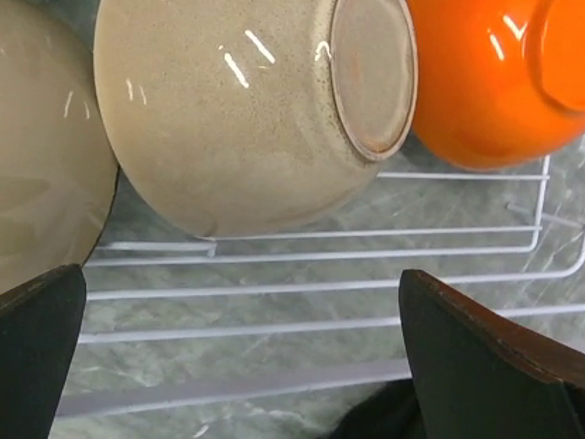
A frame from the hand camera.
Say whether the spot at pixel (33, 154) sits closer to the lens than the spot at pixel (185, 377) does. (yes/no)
yes
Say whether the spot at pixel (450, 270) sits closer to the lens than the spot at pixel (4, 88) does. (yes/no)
no
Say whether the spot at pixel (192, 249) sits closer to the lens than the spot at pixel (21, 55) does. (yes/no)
no
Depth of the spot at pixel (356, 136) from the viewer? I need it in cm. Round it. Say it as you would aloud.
sixteen centimetres
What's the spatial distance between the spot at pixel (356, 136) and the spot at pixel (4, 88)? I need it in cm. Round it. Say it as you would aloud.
ten centimetres
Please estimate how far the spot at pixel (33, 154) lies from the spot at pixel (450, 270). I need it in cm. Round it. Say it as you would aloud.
twenty-six centimetres
